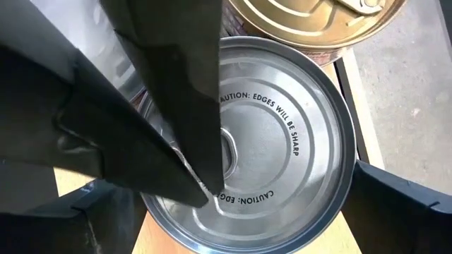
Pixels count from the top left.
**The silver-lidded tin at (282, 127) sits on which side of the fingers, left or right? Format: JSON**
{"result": "right"}

